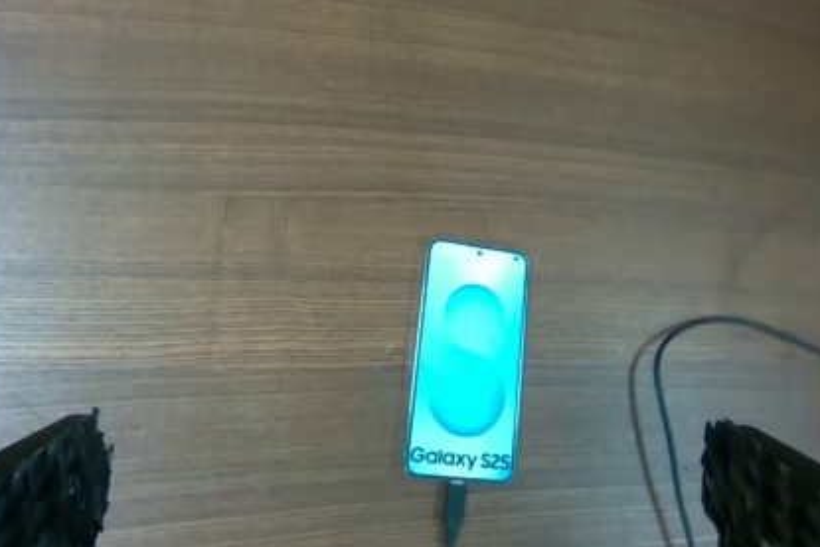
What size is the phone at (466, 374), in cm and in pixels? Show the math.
True size ~ 14.6 cm
Edges: (459, 479), (476, 244)
Size in pixels = sqrt((476 - 459)**2 + (479 - 244)**2) = 236 px
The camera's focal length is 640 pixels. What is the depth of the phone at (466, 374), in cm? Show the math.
Distance from the camera = focal length * true size / size in pixels = 640 * 14.6 / 236 = 39.6 cm
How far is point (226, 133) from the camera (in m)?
0.398
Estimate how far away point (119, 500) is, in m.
0.339
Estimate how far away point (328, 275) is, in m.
0.397
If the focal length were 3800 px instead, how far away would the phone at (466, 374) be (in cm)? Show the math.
Distance from the camera = focal length * true size / size in pixels = 3800 * 14.6 / 236 = 235.1 cm
